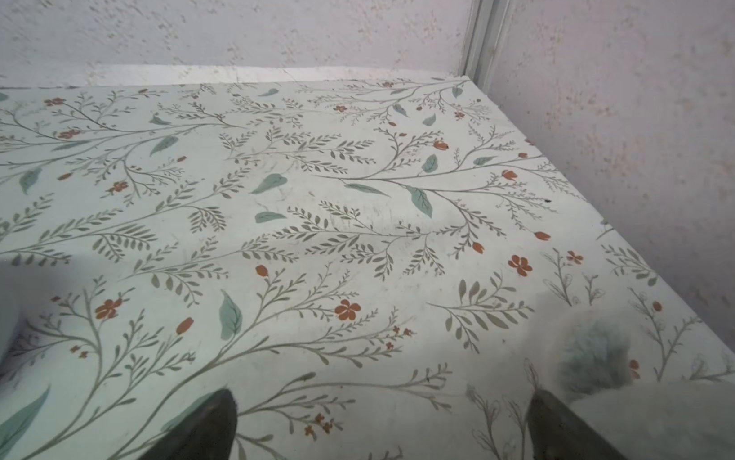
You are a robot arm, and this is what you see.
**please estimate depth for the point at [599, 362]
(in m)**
0.160 meters.

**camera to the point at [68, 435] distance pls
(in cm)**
14.0 centimeters.

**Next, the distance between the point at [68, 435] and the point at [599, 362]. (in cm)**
26.5 centimeters.

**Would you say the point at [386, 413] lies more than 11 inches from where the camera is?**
No.

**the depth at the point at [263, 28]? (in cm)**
40.5 centimeters.

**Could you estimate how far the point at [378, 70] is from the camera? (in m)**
0.460 meters.

